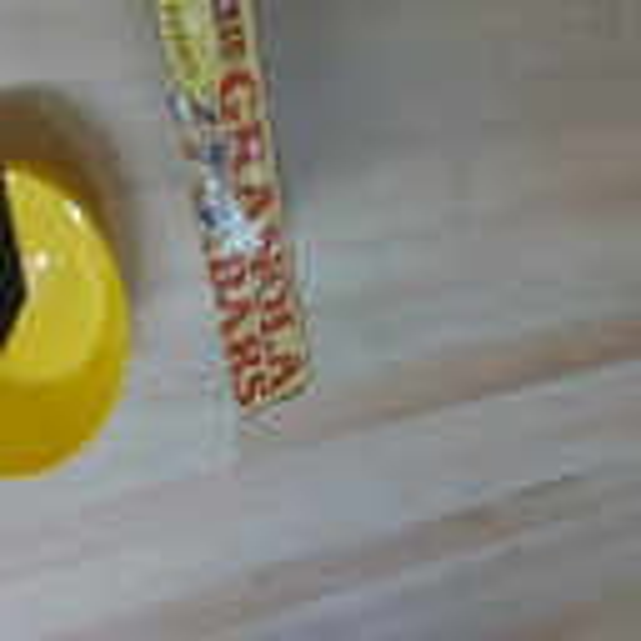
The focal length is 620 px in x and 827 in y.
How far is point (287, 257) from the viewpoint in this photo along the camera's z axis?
0.834ft

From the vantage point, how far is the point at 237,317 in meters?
0.255

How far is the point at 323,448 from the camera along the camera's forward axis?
44.8 cm

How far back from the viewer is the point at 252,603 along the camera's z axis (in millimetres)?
473

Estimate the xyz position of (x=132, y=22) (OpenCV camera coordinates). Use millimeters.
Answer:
(-100, -117, 330)

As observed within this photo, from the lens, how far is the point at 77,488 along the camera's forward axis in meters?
0.405

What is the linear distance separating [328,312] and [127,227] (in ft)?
0.438

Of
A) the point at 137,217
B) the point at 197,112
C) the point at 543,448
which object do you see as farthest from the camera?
the point at 543,448

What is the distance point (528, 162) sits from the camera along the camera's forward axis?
1.375ft

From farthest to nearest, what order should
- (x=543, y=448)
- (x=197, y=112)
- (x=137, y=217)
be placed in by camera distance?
1. (x=543, y=448)
2. (x=137, y=217)
3. (x=197, y=112)

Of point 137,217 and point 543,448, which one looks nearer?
point 137,217

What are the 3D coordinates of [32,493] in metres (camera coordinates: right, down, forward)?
(-0.184, 0.083, 0.397)

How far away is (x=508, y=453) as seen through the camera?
0.495 meters

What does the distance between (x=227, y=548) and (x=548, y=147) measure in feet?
1.008

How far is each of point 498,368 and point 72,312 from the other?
298 mm

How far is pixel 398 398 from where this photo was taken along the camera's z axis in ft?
1.478

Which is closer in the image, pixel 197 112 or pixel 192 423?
pixel 197 112

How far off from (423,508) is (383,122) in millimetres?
233

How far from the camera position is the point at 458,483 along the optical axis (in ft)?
1.612

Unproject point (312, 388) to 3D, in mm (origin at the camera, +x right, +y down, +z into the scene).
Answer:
(-6, 36, 429)

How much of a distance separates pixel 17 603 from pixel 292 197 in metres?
0.275

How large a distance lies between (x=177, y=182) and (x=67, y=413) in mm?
121
